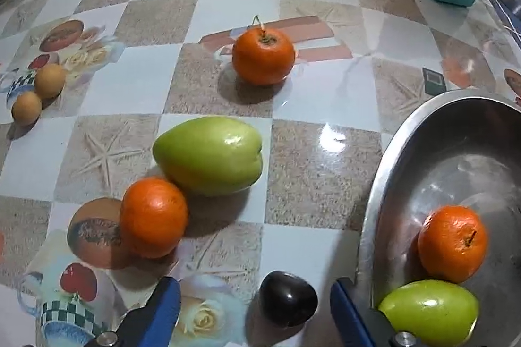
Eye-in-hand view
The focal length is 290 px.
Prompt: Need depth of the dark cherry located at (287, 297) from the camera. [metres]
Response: 0.120 m

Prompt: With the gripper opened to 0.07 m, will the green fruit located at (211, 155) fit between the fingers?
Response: Yes

